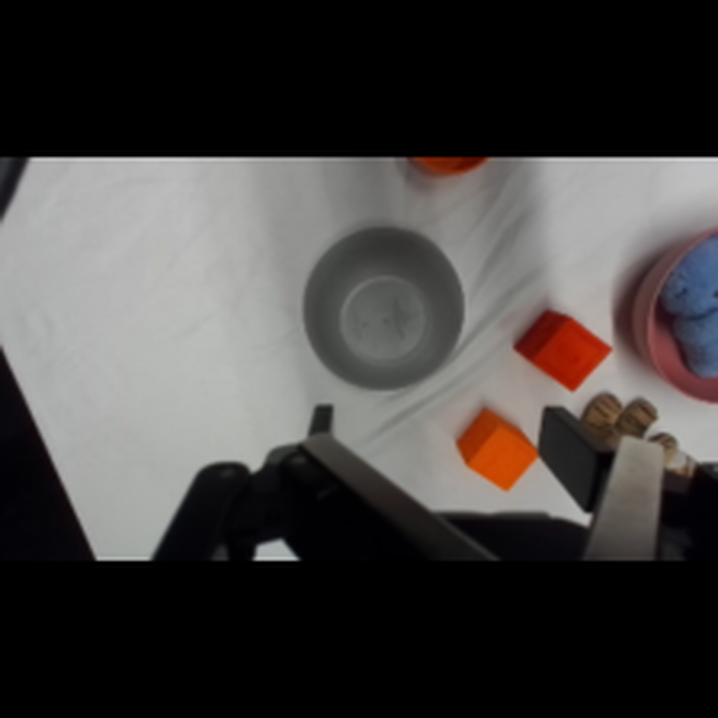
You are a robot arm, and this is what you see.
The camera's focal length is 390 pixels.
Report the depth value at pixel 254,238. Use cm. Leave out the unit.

41.1

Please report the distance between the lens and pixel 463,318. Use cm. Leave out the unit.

39.7

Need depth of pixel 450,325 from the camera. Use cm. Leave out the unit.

38.7

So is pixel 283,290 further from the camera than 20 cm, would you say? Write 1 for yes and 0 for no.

1

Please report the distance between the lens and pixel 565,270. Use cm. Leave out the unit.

41.5

